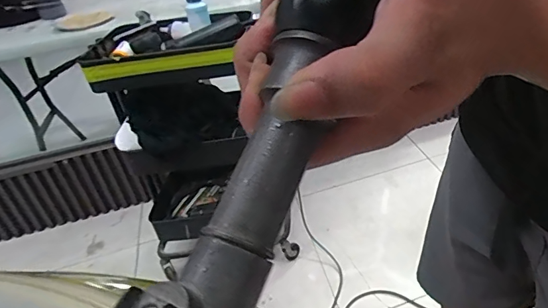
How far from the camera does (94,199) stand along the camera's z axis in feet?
6.183

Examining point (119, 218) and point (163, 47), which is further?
point (119, 218)

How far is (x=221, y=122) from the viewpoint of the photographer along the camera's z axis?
1.188m

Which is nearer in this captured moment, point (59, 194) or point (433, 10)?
point (433, 10)

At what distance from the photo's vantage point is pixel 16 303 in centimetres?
38.8

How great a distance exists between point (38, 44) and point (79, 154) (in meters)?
0.421

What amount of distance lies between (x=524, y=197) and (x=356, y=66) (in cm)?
27.0

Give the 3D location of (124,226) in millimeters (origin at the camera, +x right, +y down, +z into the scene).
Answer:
(-565, 275, 1793)

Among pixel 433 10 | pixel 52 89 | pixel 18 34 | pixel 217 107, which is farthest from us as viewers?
pixel 52 89

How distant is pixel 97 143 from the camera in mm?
1818

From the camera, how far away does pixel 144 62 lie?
108.3 cm

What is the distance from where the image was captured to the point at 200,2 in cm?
116.4

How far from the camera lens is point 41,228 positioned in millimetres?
1911

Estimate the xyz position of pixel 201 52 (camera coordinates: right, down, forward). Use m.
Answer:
(-0.179, -0.264, 1.109)

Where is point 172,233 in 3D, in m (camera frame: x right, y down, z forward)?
(-0.314, 0.251, 1.452)

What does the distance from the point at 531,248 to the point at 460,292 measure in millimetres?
170

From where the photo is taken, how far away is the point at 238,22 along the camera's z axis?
1.141m

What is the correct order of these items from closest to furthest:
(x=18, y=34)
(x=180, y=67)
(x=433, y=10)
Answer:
1. (x=433, y=10)
2. (x=180, y=67)
3. (x=18, y=34)

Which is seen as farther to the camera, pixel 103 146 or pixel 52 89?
pixel 52 89

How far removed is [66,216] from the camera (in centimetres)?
191.2

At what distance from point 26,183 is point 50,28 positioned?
595 millimetres

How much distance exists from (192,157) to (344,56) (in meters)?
1.190

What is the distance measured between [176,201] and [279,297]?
1.710 feet
